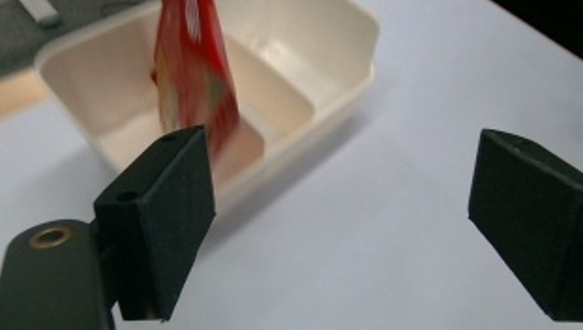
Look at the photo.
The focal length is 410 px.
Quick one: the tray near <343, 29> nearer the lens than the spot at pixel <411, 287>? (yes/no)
no
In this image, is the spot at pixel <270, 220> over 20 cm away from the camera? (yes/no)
yes
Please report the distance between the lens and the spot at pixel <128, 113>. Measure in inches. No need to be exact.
approximately 14 in
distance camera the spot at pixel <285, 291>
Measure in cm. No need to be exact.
approximately 30 cm
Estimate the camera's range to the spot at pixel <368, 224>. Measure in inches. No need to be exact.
approximately 13 in
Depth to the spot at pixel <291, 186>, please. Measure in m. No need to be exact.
approximately 0.35 m
